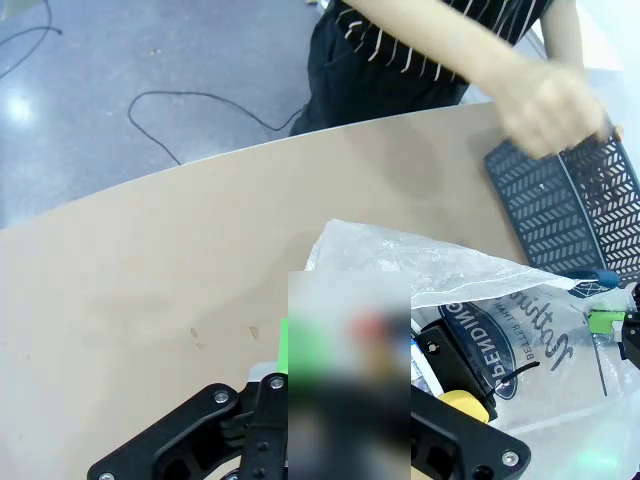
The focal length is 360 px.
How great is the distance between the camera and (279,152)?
15.33 inches

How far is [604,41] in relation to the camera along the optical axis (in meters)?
0.840

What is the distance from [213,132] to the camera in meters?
1.328

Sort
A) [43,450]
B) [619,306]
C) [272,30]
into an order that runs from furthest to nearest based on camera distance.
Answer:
[272,30] → [43,450] → [619,306]

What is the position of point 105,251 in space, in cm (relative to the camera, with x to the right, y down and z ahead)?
(-22.3, -0.7, 31.7)

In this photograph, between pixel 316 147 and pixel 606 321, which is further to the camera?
pixel 316 147

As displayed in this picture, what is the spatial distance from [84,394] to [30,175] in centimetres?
136.1

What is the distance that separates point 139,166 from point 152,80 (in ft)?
1.377

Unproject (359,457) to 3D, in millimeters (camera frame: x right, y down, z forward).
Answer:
(8, 47, 76)

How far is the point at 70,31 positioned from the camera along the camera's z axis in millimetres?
1230

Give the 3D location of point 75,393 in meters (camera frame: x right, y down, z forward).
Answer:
(-0.249, 0.134, 0.279)

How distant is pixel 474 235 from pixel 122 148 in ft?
4.353

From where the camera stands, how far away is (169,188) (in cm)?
34.8

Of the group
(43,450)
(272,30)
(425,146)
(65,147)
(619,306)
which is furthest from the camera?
(272,30)

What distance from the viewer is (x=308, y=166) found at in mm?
395

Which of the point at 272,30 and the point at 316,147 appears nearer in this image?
the point at 316,147

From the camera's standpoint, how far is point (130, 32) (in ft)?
4.310

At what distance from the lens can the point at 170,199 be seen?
1.137 ft

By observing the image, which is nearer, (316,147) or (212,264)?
(212,264)

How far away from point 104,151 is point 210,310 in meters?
1.247

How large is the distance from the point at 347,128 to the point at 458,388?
316 millimetres

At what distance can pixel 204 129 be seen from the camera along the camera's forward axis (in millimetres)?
1320

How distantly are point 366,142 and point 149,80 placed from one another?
1346 mm
